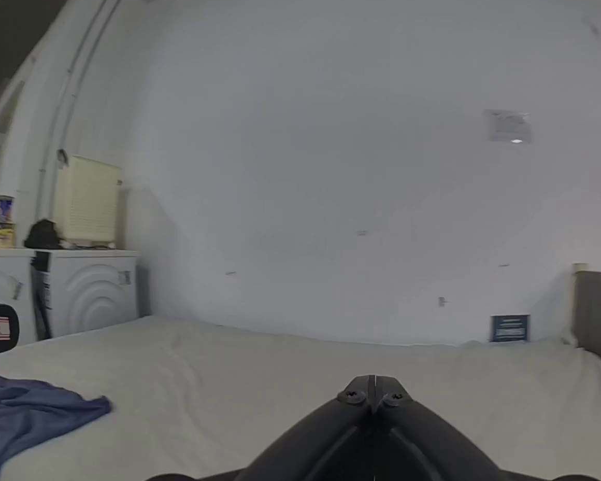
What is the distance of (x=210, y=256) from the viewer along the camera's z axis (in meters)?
1.507

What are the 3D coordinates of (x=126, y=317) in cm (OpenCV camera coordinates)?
(-98.4, 40.3, 144.7)

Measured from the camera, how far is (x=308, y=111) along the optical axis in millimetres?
1356

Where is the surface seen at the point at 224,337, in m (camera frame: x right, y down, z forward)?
(-0.328, 0.391, 1.164)

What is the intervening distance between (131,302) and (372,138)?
4.984 ft

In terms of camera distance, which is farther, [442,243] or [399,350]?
[442,243]

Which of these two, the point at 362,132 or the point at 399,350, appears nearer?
the point at 399,350

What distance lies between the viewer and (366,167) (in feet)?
4.069

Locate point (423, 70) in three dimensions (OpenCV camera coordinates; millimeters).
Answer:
(538, -825, 1170)

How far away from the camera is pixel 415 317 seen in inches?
44.28

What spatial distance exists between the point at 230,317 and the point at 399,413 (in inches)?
57.41

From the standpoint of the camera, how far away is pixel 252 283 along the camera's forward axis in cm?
140.4

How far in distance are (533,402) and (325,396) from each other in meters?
0.506

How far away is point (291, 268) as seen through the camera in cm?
133.4

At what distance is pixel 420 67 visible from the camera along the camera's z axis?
117.4cm

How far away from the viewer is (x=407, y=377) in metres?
0.743

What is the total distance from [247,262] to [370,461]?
1.370m

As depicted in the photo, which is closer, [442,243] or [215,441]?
[215,441]

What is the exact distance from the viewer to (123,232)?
5.919ft

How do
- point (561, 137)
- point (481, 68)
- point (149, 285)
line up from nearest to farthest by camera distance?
point (561, 137), point (481, 68), point (149, 285)

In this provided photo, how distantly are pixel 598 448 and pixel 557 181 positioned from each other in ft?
3.734

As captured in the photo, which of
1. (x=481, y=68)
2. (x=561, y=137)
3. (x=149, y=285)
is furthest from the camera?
(x=149, y=285)

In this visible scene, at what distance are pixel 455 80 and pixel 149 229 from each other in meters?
1.860
